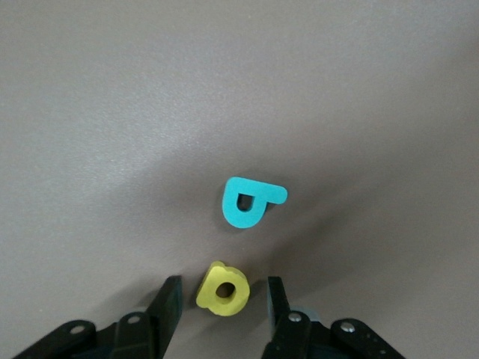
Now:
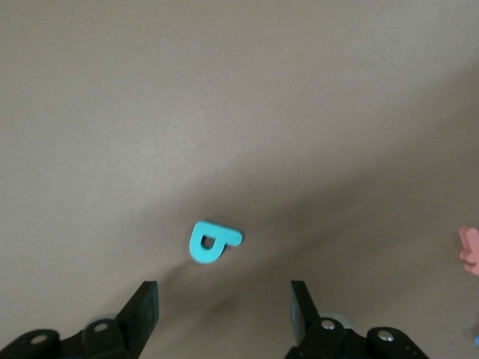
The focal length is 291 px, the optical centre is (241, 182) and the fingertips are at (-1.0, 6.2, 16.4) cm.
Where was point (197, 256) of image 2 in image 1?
[233, 219]
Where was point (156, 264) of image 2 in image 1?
[182, 235]
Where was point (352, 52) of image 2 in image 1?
out of view
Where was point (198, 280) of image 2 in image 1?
[236, 250]
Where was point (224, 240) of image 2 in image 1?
[266, 198]
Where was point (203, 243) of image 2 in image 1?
[239, 203]
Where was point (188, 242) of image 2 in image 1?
[221, 204]
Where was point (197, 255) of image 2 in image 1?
[233, 218]
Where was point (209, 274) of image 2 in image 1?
[249, 241]
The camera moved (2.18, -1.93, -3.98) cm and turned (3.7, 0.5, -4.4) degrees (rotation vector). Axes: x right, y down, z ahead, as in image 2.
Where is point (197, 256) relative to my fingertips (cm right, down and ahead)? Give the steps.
Same point in image 1: (233, 219)
Lens distortion: small
Corrected for the turn = (233, 219) rotated by (-3.7, -0.5, 4.4) degrees = (227, 237)
Parallax in x = 227 - 197 = 30 px
Pixels from centre = 227 - 241 = -14 px
Depth = (focal length * move right - pixels from centre * move ahead) / parallax = (291 * 2.18 - (-14) * (-3.98)) / 30 = (634.38 - 55.72) / 30 = 578.66 / 30 = 19.3 cm
Right of the camera = (x - centre x) * depth / focal length = (197 - 241) * 19.3 / 291 = -2.9 cm
Down from the camera = (y - centre y) * depth / focal length = (256 - 182) * 19.3 / 291 = 4.9 cm
Offset = (right, down, depth) - fingertips = (-2.9, 4.9, 19.3) - (-1.0, 6.2, 16.4) = (-1.9, -1.3, 2.9) cm
Would the fingertips close on that exact spot? no
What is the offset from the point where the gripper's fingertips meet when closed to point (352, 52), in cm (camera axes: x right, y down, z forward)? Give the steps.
Same point in image 1: out of view, so can't triangulate
Depth ~ 20.5 cm
Right of the camera = (x - centre x) * depth / focal length = (352 - 241) * 20.5 / 291 = 7.8 cm
Down from the camera = (y - centre y) * depth / focal length = (52 - 182) * 20.5 / 291 = -9.2 cm
Offset = (right, down, depth) - fingertips = (7.8, -9.2, 20.5) - (-1.0, 6.2, 16.4) = (8.8, -15.4, 4.1) cm
Would the fingertips close on that exact spot? no
